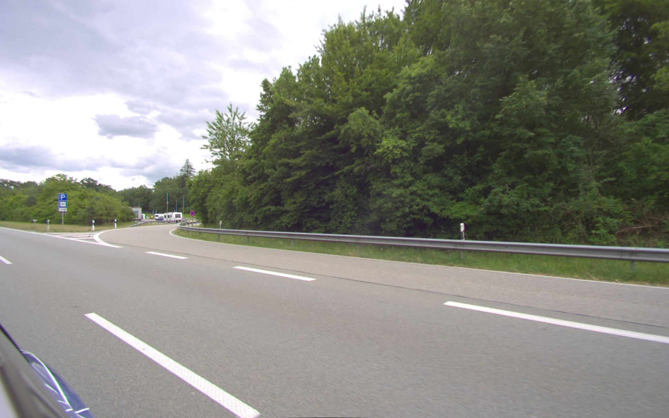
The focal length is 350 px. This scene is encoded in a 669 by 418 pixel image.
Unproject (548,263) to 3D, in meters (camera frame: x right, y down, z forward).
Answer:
(5.90, 1.45, 9.37)

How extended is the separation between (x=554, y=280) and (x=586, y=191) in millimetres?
6540

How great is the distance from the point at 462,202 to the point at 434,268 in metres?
4.53

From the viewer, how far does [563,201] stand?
12.4 metres

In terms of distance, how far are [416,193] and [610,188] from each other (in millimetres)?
7047

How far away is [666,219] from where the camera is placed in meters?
10.9

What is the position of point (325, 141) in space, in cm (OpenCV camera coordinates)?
(-20, -376, 2014)

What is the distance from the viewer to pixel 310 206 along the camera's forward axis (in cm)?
1933

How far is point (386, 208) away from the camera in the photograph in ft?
47.6

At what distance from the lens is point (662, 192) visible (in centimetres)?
1256

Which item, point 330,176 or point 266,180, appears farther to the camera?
point 266,180

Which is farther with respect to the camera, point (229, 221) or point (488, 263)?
point (229, 221)

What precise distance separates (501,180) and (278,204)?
15.1 m

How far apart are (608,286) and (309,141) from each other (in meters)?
14.7

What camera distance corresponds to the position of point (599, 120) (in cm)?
1319

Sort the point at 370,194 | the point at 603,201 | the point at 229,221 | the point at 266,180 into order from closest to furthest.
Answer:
the point at 603,201
the point at 370,194
the point at 266,180
the point at 229,221

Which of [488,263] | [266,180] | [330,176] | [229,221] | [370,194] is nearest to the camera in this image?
[488,263]

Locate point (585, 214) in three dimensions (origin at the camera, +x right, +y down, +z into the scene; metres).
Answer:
(9.83, 0.26, 13.34)

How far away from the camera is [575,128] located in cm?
1316

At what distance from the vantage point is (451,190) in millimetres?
13838

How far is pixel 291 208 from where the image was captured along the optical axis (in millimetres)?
20662

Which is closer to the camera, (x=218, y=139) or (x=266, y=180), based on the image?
(x=266, y=180)

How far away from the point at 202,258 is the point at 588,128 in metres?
15.0
